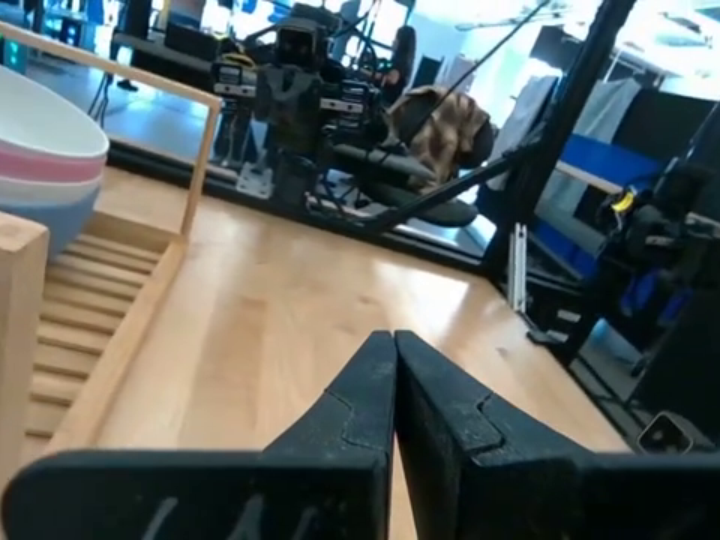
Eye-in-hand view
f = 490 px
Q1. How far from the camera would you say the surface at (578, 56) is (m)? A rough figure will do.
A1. 0.71 m.

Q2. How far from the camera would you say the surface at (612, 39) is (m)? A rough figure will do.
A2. 0.69 m.

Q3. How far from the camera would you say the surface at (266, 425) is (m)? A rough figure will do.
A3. 0.33 m.

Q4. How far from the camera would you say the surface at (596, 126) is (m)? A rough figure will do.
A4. 2.41 m.

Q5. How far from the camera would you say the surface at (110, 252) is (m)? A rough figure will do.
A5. 0.46 m.

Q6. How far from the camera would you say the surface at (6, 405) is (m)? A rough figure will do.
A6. 0.13 m.

